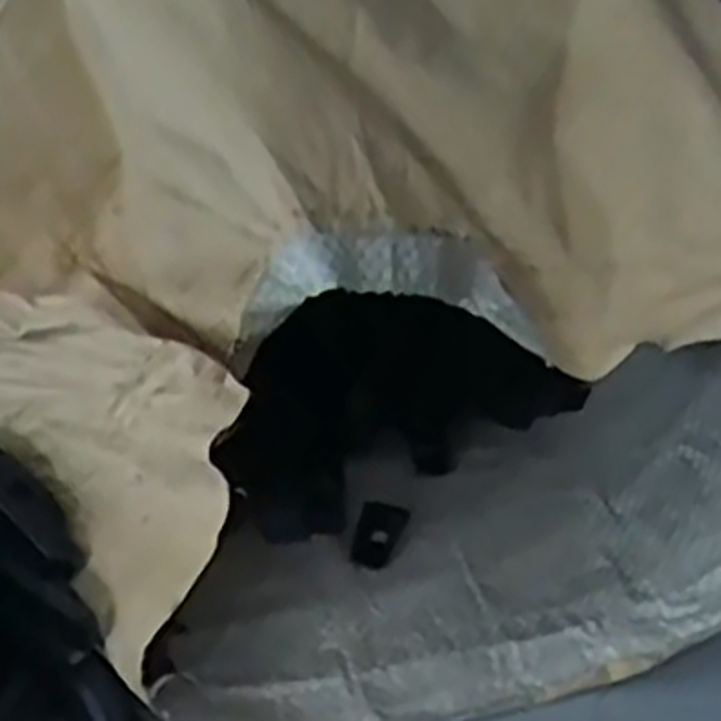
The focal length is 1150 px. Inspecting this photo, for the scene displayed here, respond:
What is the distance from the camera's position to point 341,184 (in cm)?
39.0

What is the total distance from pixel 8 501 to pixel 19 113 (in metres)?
0.147

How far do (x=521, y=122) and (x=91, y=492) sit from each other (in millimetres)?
220

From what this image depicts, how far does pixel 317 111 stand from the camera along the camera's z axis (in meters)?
0.399

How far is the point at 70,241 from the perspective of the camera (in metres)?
0.492

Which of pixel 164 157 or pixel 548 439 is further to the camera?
pixel 548 439

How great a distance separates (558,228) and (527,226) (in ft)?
0.047

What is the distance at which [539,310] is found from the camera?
1.479 feet

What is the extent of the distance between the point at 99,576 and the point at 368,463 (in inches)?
6.28

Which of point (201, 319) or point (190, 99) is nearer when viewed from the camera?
point (190, 99)

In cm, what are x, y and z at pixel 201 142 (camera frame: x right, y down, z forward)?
(-5.3, -7.1, 39.1)

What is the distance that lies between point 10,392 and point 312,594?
0.145 meters

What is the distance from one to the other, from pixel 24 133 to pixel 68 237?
0.050 meters

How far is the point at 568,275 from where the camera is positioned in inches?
17.83

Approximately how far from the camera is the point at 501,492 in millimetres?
545

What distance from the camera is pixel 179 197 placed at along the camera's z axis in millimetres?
414

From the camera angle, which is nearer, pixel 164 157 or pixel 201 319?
pixel 164 157

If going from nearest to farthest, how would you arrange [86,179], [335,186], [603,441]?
[335,186] → [86,179] → [603,441]

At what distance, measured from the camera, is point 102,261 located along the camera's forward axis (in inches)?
19.43

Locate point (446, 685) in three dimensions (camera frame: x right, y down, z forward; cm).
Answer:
(3.3, 12.2, 42.6)

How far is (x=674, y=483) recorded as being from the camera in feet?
1.668

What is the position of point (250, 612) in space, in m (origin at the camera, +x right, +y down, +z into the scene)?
(-0.044, 0.101, 0.456)

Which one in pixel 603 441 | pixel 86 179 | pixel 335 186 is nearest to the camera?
pixel 335 186
